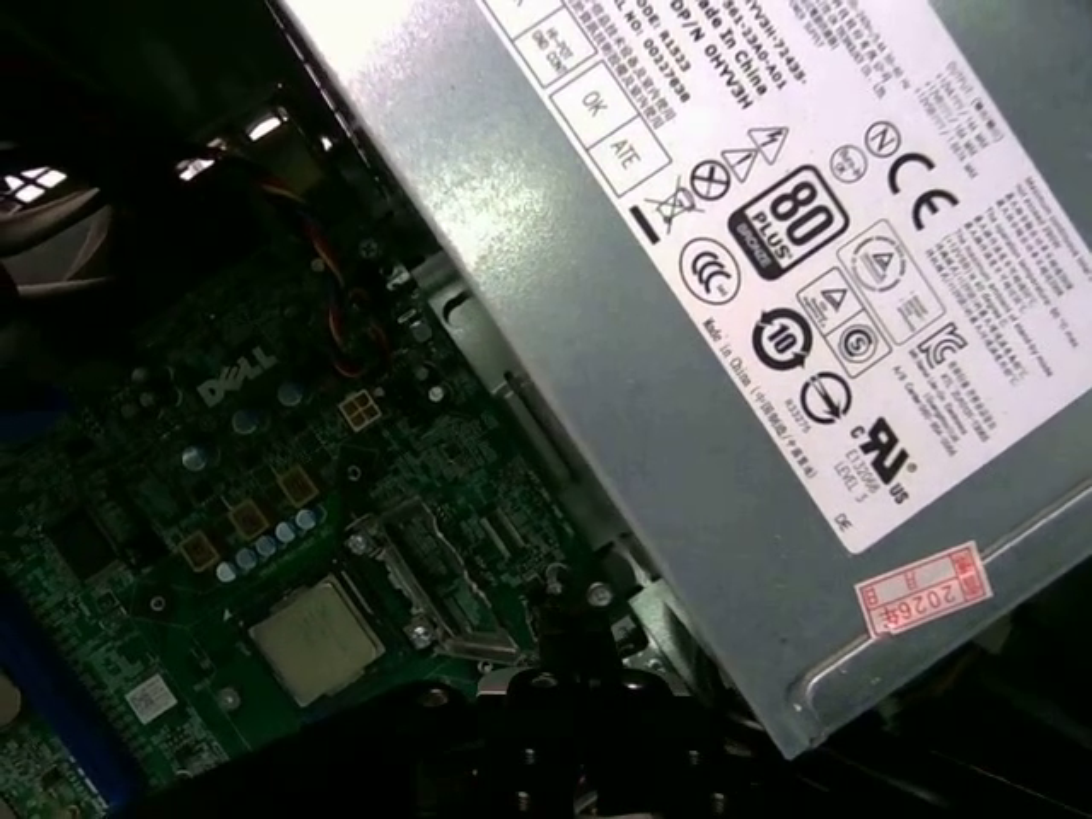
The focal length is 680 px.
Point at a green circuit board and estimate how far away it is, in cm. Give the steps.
Position in the image: (222, 493)
Endpoints: (75, 670), (485, 391)
Size in the image = √((485 − 75)² + (670 − 391)²) = 496 px
True size ≈ 15.9 cm
Depth = focal length × true size ÷ size in the image = 680 × 15.9 ÷ 496 = 21.8 cm
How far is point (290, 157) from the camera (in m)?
0.19
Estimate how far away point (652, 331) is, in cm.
7.5
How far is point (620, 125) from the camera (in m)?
0.07
